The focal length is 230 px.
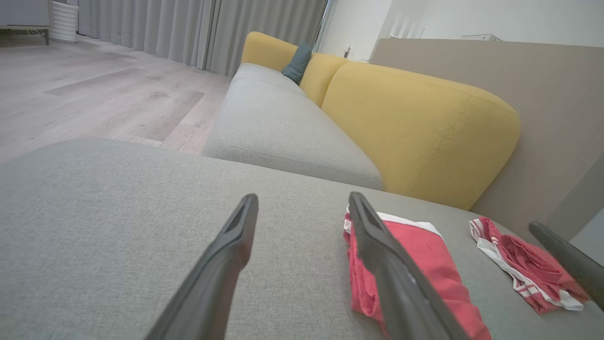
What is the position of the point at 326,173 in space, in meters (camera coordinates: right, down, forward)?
(0.071, -0.021, 0.673)

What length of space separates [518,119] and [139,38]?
13.181ft

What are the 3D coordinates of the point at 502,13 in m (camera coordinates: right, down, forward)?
(1.020, -0.847, 1.102)

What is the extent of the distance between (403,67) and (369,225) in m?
1.580

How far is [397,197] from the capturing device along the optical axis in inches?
21.33

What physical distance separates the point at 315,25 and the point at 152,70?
2.300 m

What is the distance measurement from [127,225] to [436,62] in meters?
1.391

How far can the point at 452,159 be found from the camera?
2.198 ft

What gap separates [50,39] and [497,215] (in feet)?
12.594

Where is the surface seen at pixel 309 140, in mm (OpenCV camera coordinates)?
(23, -127, 727)

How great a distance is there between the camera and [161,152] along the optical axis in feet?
1.320

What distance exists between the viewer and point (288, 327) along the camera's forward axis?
19.9 cm

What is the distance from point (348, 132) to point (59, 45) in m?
2.982

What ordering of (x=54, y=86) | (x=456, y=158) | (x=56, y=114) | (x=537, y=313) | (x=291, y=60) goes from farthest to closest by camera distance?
(x=291, y=60) > (x=54, y=86) > (x=56, y=114) > (x=456, y=158) > (x=537, y=313)

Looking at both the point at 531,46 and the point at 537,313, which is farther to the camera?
the point at 531,46

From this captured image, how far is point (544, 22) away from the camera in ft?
2.997

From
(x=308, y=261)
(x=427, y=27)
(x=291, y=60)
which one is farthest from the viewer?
(x=291, y=60)

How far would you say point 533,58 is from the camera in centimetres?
71.9

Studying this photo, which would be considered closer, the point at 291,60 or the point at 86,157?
the point at 86,157

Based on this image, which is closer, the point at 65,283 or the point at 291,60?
the point at 65,283

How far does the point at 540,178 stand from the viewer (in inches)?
25.76

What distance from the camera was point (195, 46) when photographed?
10.286 feet

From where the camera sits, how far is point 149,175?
321 millimetres
